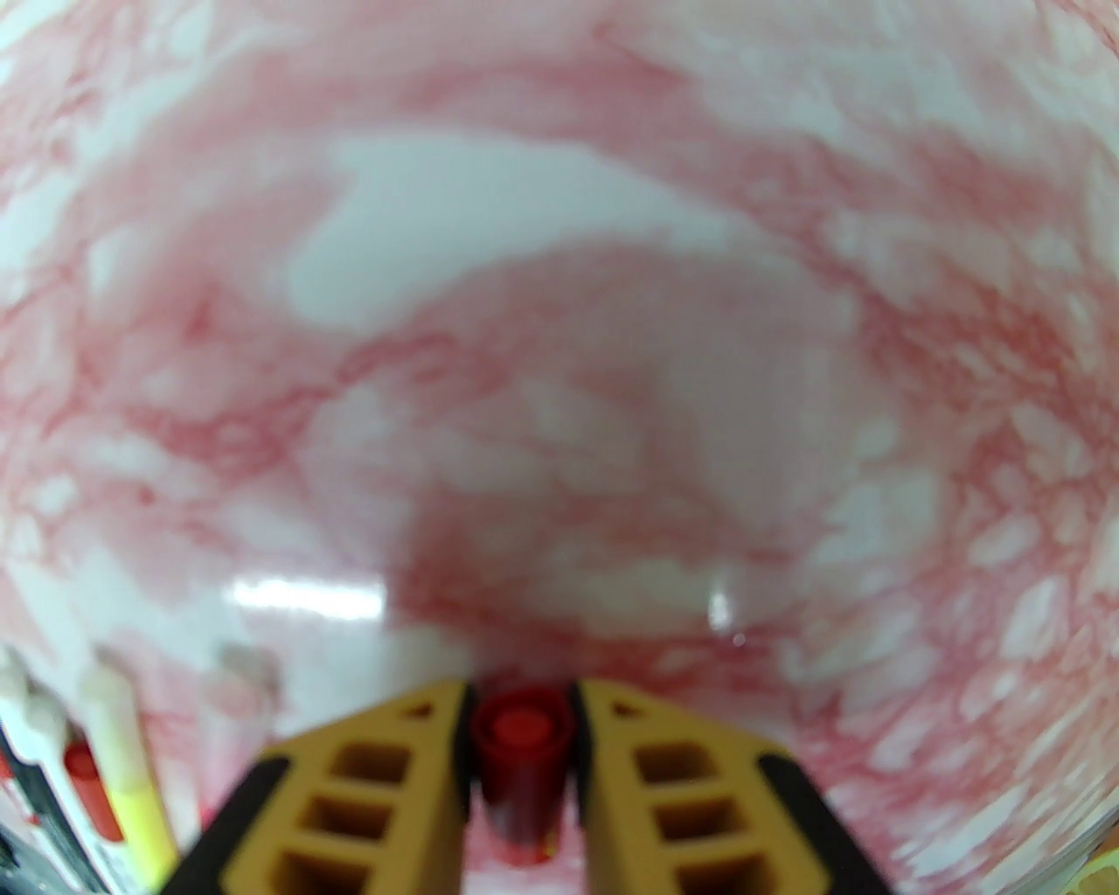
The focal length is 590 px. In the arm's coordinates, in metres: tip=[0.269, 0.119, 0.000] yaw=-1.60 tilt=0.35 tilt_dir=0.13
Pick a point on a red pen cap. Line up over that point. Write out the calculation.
Red pen cap: at (518, 743)
Going straight down, the gripper lands at: (539, 711)
Error right in the image ~ -0.003 m
Error up in the image ~ 0.002 m
Image right, in the arm's axes = (cos(yaw), sin(yaw)) = (cos(-1.60), sin(-1.60)) = (-0.029, -1.000)
Image up, in the arm's axes = (-sin(yaw), cos(yaw)) = (1.000, -0.029)
Move = error right * image right + error up * image up = -0.003 * (-0.029, -1.000) + 0.002 * (1.000, -0.029) = (0.002, 0.003) m
New position = tip + move = (0.269, 0.119) + (0.002, 0.003) = (0.271, 0.122) m
Distance to move = sqrt(0.002**2 + 0.003**2) = 0.004 m
Lined up to begin with (within 0.02 m)? 0.004 < 0.02, so yes
